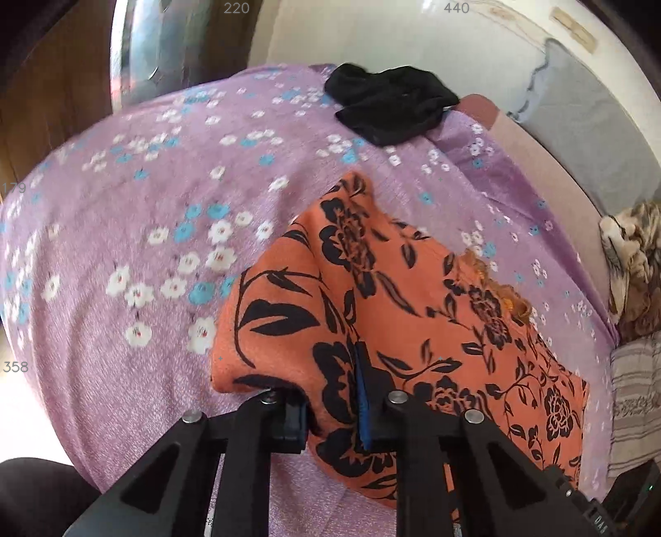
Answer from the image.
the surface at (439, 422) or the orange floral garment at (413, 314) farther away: the orange floral garment at (413, 314)
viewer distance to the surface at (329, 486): 12.0 cm
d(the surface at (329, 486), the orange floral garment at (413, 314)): 13.9 cm
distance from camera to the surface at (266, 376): 8.3 cm
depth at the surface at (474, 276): 24.4 cm
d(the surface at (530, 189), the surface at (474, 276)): 36.2 cm
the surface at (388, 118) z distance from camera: 40.2 cm
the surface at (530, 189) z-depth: 38.7 cm
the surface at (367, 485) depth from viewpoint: 8.8 cm
